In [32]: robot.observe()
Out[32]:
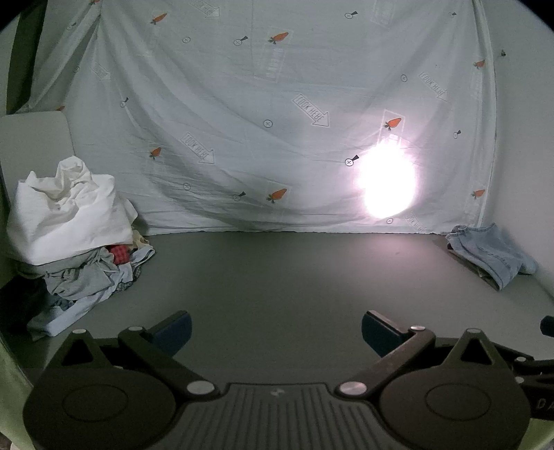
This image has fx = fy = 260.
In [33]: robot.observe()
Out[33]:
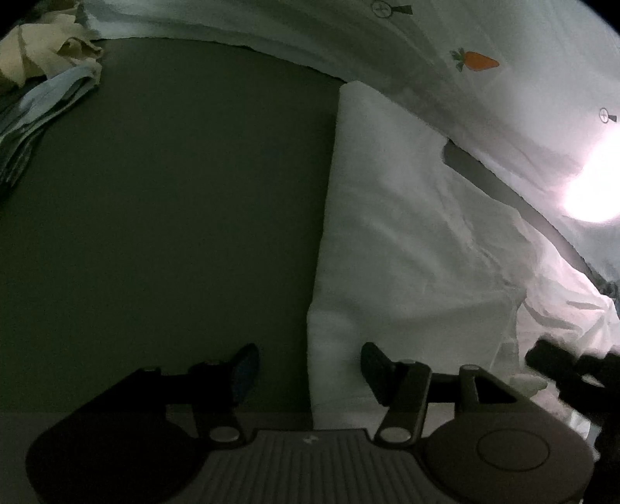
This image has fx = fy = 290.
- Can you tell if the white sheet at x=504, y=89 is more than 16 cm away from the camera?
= yes
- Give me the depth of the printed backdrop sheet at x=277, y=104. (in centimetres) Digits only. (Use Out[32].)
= 73.0
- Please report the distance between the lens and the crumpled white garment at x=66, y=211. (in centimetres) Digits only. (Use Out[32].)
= 46.5
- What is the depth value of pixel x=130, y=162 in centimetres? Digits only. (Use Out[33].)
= 17.5
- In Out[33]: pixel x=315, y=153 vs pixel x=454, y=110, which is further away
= pixel x=454, y=110
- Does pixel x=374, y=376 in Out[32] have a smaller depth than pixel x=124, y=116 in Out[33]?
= yes
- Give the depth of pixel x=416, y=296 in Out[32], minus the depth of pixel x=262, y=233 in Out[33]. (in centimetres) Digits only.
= 38.9
